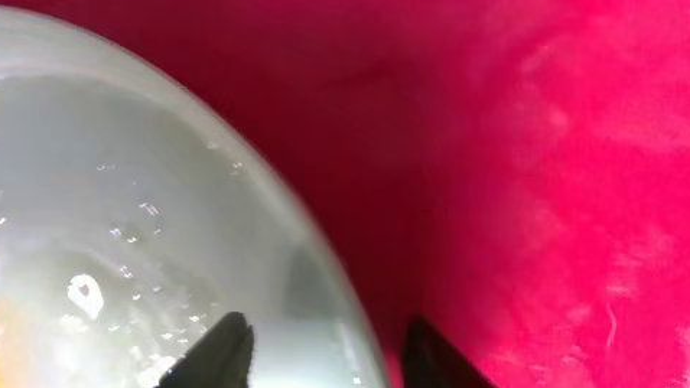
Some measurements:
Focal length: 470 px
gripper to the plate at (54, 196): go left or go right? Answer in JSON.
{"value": "left"}
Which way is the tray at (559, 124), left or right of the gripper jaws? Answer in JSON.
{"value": "right"}
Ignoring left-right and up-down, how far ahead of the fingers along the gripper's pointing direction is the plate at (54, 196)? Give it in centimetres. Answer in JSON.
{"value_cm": 2.7}
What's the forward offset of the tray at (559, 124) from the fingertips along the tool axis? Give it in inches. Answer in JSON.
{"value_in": 0.2}
